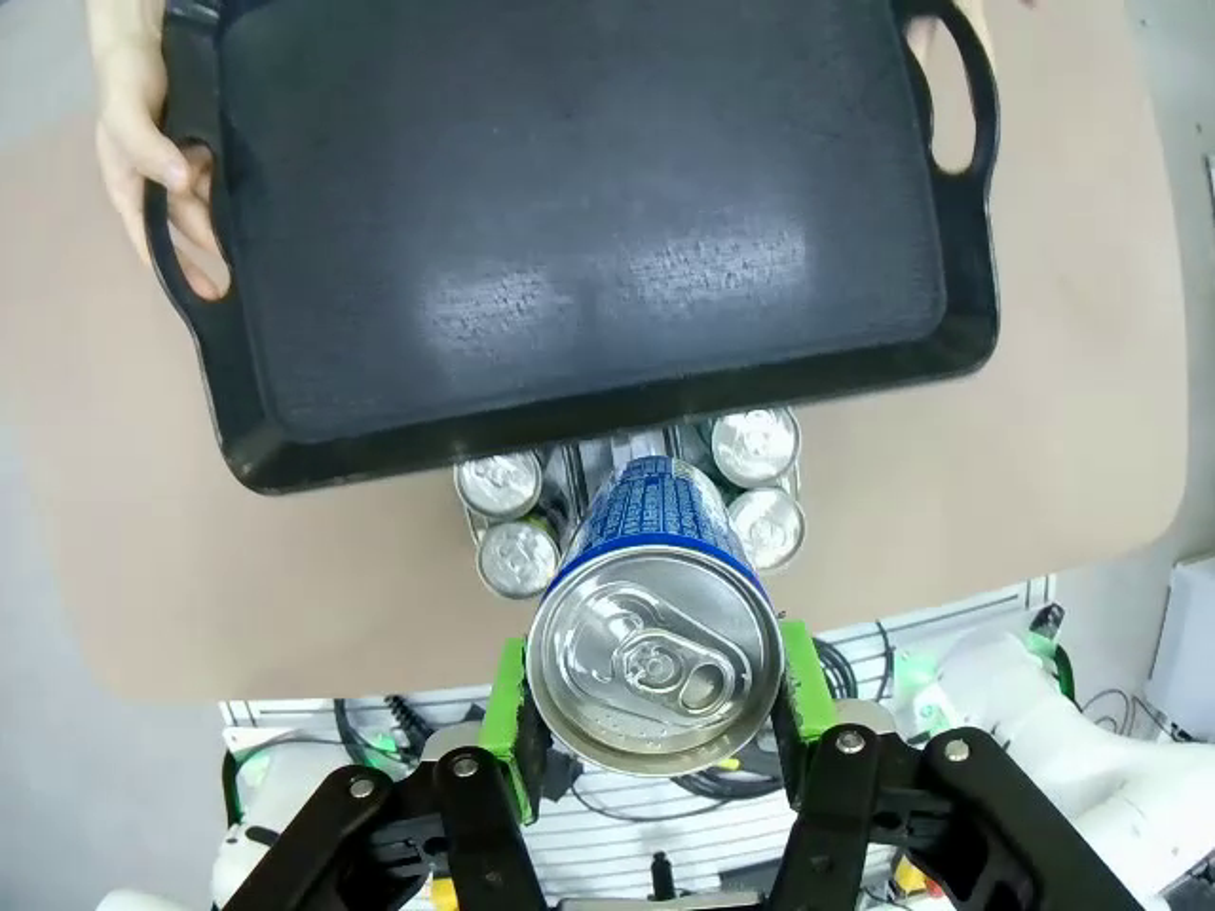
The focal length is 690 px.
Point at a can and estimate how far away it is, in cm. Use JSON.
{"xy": [756, 441], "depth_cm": 37.8}
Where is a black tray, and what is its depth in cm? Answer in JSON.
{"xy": [517, 223], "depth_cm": 31.1}
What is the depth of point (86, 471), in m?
0.53
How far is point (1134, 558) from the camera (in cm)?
149.7
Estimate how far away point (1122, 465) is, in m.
0.53
